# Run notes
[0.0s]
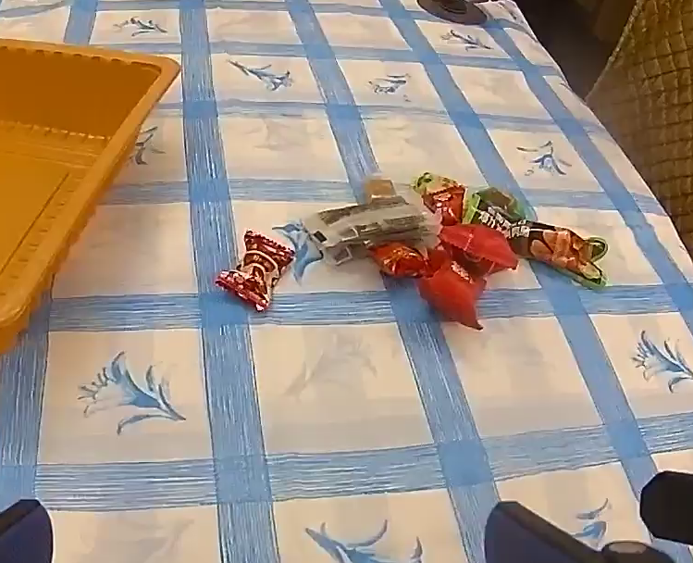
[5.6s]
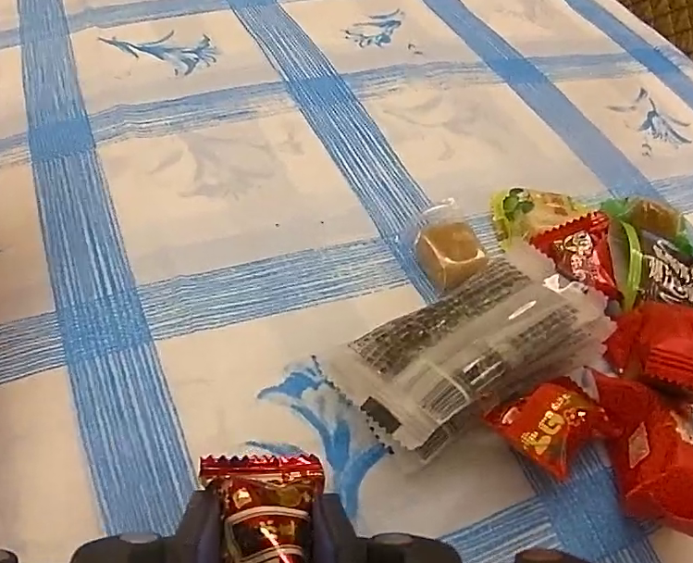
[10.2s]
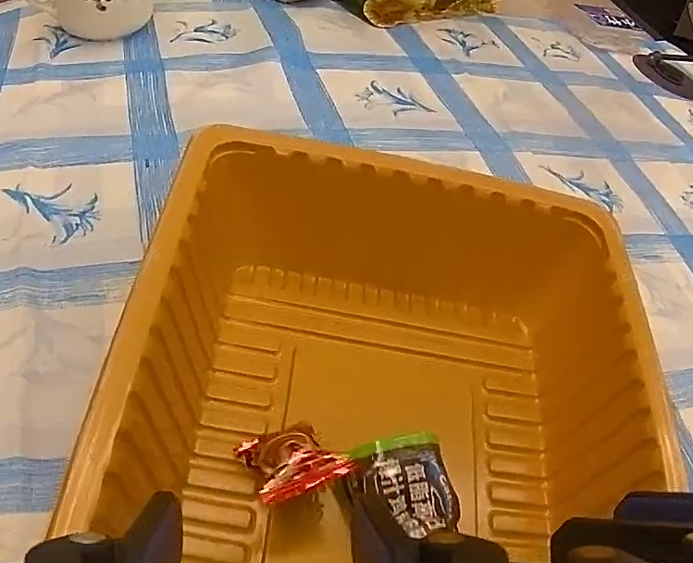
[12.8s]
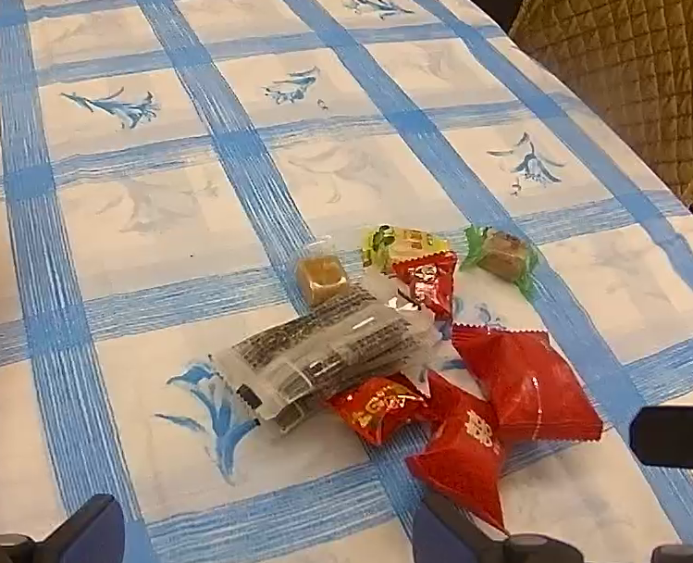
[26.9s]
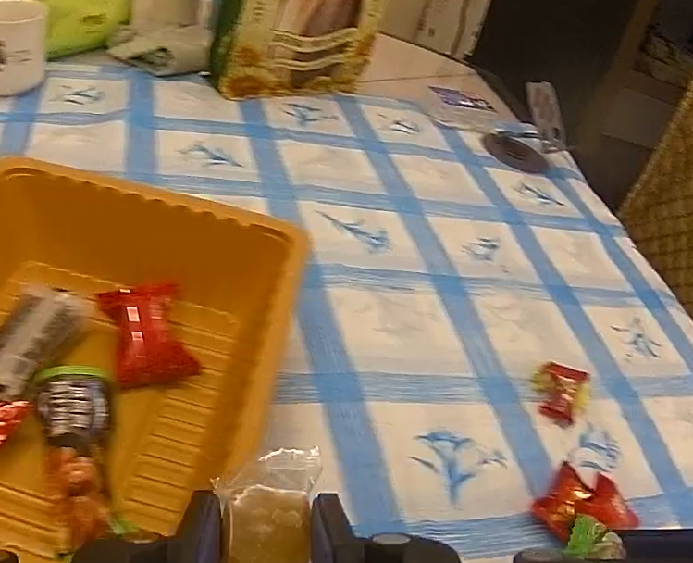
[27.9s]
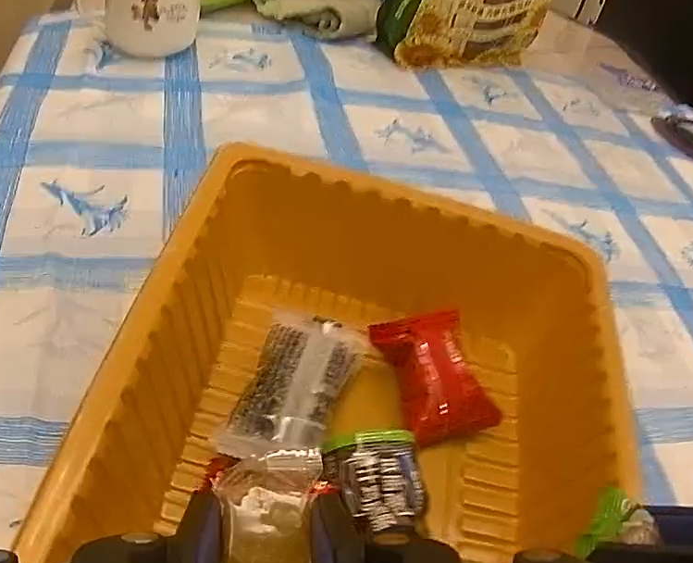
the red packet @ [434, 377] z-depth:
12.5 inches.
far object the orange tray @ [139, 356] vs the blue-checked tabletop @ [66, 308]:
The blue-checked tabletop.
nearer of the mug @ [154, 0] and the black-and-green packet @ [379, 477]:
The black-and-green packet.
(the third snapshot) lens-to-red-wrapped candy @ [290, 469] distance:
9.9 inches.
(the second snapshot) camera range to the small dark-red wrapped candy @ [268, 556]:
5.4 inches.
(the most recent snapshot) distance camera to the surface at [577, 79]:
29.4 inches.
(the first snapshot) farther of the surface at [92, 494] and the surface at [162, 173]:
The surface at [162, 173].
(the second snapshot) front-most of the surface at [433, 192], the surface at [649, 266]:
The surface at [649, 266].
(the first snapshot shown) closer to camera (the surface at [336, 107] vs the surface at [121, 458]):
The surface at [121, 458].
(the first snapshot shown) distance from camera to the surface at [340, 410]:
14.6 inches.
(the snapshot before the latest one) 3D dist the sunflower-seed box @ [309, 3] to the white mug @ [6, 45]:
12.2 inches.
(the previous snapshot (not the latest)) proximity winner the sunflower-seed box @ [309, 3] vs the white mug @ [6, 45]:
The white mug.
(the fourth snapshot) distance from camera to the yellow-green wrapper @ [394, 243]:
13.3 inches.
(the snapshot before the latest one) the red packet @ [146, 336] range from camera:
14.8 inches.
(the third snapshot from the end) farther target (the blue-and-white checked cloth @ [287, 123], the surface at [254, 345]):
The blue-and-white checked cloth @ [287, 123].
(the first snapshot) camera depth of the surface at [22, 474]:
12.1 inches.
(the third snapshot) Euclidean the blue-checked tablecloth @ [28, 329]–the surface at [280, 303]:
4.8 inches.
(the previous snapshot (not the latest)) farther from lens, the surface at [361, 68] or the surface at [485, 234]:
The surface at [361, 68].
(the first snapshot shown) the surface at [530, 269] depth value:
19.1 inches.
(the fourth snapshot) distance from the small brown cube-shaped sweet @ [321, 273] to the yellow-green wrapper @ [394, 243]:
1.7 inches.
